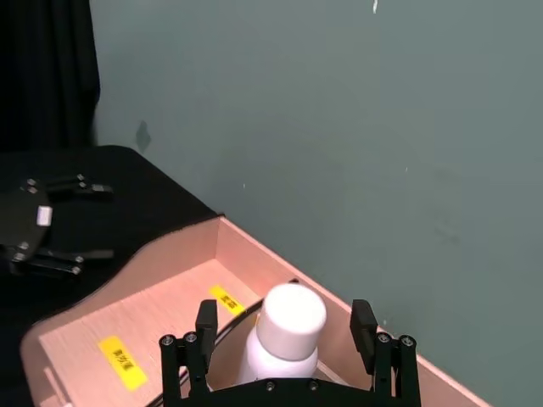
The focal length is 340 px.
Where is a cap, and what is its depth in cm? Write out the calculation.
Position in the image: (293, 313)
Endpoints: (278, 357), (303, 286)
Size in the image = √((303 - 278)² + (357 - 286)²) = 75 px
True size ≈ 4.0 cm
Depth = focal length × true size / size in the image = 340 × 4.0 / 75 = 18.1 cm
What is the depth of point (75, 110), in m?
0.849
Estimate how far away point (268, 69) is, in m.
0.466
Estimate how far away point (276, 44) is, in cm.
44.8
